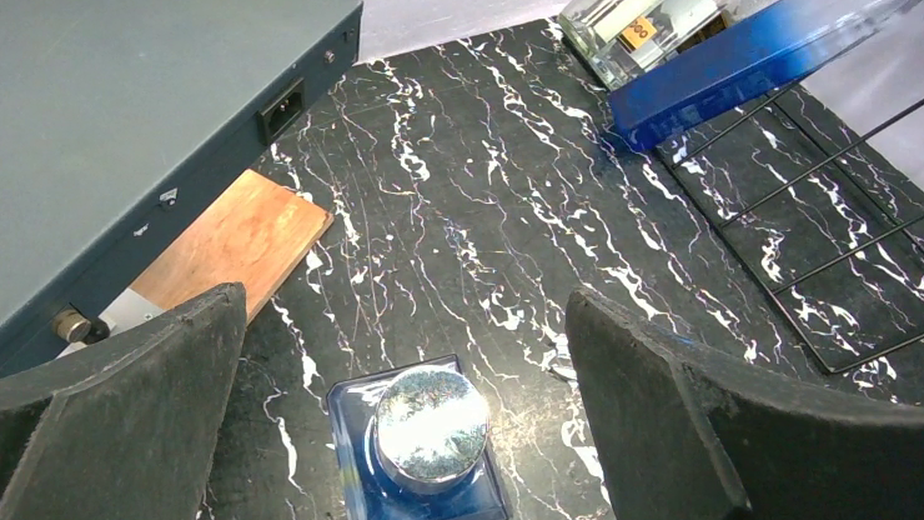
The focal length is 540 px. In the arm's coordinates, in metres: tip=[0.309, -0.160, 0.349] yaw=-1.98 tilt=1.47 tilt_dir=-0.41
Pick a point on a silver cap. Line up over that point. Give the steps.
Silver cap: pixel (431, 416)
Spot straight below the gripper: (383, 493)
Error right in the picture ≈ 0.010 m
Error up in the picture ≈ -0.025 m, ignoring height (the point only appears above the landing spot because of the viewpoint)
Picture right, in the arm's axes = (cos(yaw), sin(yaw)) = (cos(-1.98), sin(-1.98)) = (-0.398, -0.917)
Picture up, in the arm's axes = (-sin(yaw), cos(yaw)) = (0.917, -0.398)
Move = error right · picture right + error up · picture up = 0.010 · (-0.398, -0.917) + (-0.025) · (0.917, -0.398) = (-0.027, 0.001) m
New position = tip + move = (0.309, -0.160) + (-0.027, 0.001) = (0.282, -0.159) m
Distance to move = √((-0.027)² + 0.001²) = 0.027 m
Lined up to begin with (within 0.02 m)? 0.027 ≥ 0.02, so no
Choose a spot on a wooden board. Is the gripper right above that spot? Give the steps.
Wooden board: pixel (251, 235)
Spot straight below the gripper: (383, 493)
Error right in the picture ≈ -0.138 m
Error up in the picture ≈ 0.228 m
Picture right, in the arm's axes = (cos(yaw), sin(yaw)) = (cos(-1.98), sin(-1.98)) = (-0.398, -0.917)
Picture up, in the arm's axes = (-sin(yaw), cos(yaw)) = (0.917, -0.398)
Move = error right · picture right + error up · picture up = -0.138 · (-0.398, -0.917) + 0.228 · (0.917, -0.398) = (0.264, 0.036) m
New position = tip + move = (0.309, -0.160) + (0.264, 0.036) = (0.573, -0.124) m
Distance to move = √(0.264² + 0.036²) = 0.266 m
Lined up (within 0.02 m)? 0.266 ≥ 0.02, so no
